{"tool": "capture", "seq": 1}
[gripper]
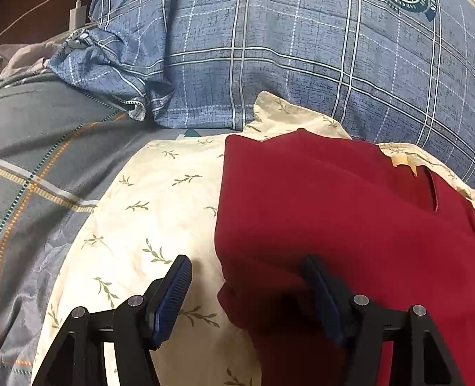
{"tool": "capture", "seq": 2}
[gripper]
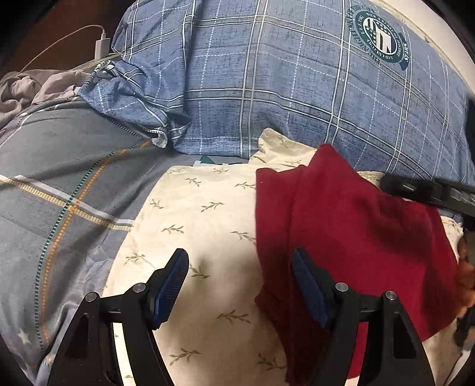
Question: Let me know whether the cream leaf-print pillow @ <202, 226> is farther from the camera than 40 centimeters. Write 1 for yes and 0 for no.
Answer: 0

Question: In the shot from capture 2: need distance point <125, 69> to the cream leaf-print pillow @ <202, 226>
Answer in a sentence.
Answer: They're about 29.9 centimeters apart.

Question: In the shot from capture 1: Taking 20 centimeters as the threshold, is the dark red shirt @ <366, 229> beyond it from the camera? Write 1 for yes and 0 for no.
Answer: 0

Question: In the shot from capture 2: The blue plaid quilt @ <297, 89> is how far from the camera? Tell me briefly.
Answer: Depth: 23.7 centimeters.

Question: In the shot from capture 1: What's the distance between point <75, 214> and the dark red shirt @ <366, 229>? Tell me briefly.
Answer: 25.9 centimeters or so.

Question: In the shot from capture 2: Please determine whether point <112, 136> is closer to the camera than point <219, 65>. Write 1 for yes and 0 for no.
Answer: 1

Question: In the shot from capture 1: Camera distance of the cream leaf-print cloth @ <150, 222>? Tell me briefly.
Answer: Around 15.7 centimeters.

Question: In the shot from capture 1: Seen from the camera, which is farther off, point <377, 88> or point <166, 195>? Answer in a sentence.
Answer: Point <377, 88> is the farther one.

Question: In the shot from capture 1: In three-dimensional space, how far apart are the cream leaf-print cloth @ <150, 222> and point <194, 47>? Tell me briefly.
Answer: Somewhere around 24.3 centimeters.

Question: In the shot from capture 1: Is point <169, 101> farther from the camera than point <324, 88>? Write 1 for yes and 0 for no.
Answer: 1

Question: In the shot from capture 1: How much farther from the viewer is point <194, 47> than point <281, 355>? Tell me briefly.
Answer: By about 15.5 centimeters.

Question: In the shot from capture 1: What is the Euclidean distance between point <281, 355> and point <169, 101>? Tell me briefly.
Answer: Roughly 33.0 centimeters.

